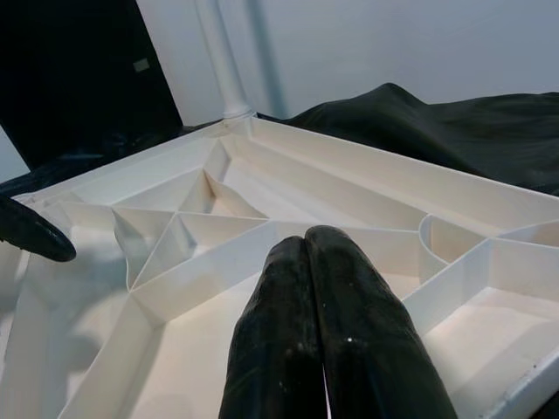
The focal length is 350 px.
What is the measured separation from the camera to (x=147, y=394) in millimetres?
163

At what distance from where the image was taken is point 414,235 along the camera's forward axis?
181 millimetres

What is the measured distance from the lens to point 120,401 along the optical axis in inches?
6.24

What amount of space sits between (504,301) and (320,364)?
13.3 cm

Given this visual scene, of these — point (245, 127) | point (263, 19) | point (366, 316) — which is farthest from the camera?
point (263, 19)

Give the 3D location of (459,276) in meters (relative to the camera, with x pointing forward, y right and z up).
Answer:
(0.154, 0.079, -0.031)

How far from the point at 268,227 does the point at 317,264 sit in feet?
0.439

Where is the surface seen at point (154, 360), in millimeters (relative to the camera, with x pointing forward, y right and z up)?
(181, -65, -79)

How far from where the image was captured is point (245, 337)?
2.41 inches

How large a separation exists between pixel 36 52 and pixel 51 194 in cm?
66.8

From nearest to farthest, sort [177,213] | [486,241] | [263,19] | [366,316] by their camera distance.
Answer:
[366,316] < [486,241] < [177,213] < [263,19]

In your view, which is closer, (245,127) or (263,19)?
(245,127)

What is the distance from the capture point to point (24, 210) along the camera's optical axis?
0.215m

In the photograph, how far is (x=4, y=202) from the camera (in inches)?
8.23

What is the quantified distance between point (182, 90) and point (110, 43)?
0.197 metres

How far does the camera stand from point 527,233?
0.158 m

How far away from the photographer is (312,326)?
0.064 metres

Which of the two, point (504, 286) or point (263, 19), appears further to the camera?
point (263, 19)

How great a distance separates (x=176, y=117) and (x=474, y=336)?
865mm

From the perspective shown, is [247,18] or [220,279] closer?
[220,279]

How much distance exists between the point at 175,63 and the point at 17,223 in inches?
28.81

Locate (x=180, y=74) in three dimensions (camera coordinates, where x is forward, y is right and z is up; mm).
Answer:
(847, -240, 316)

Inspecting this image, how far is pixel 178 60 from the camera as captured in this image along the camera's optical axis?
835 millimetres
